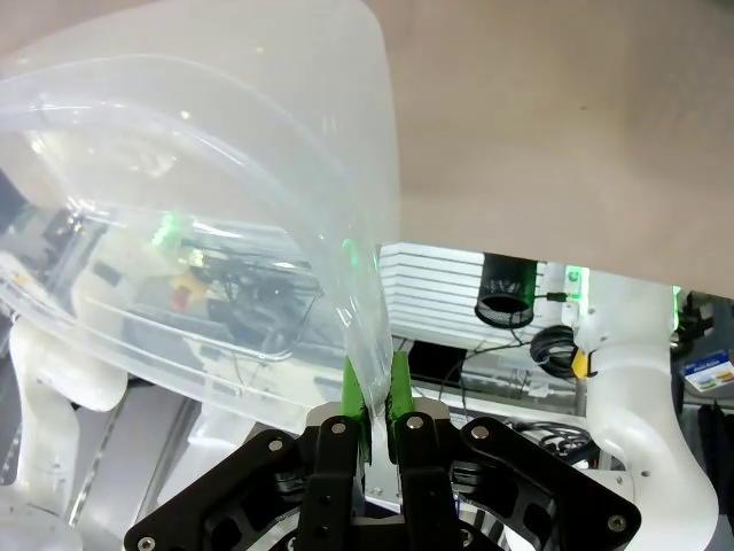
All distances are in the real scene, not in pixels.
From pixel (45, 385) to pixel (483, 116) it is 76.0 cm.
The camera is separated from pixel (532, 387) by 83.7 cm.
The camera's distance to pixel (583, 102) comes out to 22.4 cm.
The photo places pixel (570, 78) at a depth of 21.4 cm.
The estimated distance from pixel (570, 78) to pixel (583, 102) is 2.0 cm.
